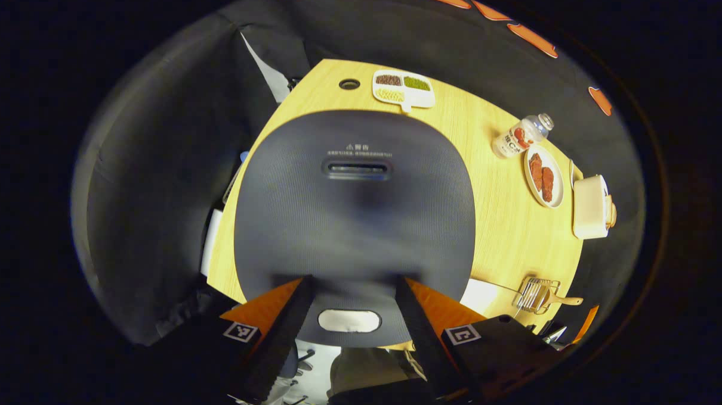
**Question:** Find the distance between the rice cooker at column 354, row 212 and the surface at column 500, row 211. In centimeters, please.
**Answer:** 37

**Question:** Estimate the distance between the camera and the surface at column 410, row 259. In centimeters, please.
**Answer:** 16

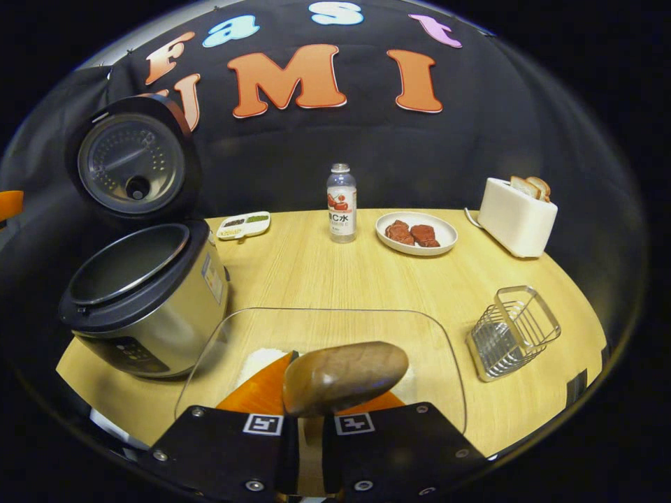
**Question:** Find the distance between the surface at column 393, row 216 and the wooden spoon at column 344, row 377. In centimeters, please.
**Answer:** 57

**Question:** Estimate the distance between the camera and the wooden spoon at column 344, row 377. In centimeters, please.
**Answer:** 7

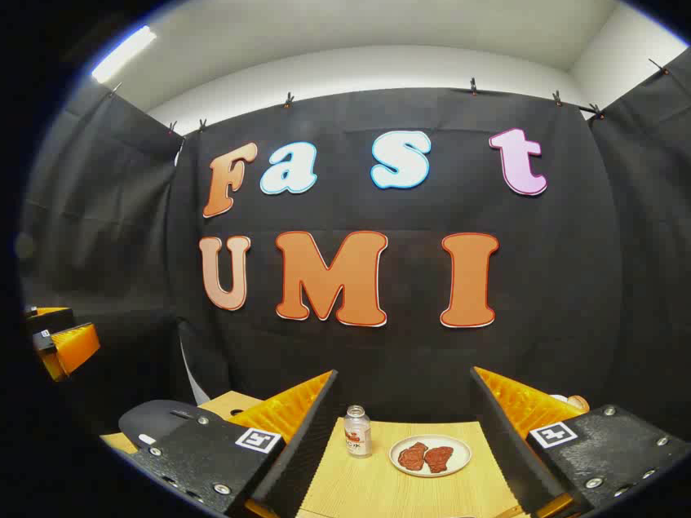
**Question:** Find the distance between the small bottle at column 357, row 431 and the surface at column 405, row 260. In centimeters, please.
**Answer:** 54

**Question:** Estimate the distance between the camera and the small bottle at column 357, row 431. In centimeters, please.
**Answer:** 48

